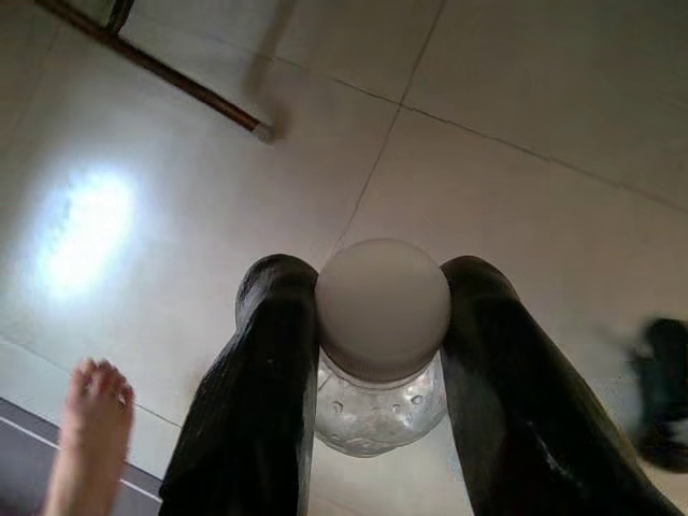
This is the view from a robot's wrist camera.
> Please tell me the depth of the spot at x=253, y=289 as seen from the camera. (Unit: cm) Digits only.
9.7
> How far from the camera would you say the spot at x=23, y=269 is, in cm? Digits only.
76.8
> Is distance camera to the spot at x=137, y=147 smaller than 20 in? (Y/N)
N
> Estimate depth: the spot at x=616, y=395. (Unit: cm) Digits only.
58.8
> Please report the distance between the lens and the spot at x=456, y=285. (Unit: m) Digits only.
0.087
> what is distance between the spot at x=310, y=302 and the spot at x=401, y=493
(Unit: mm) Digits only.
633
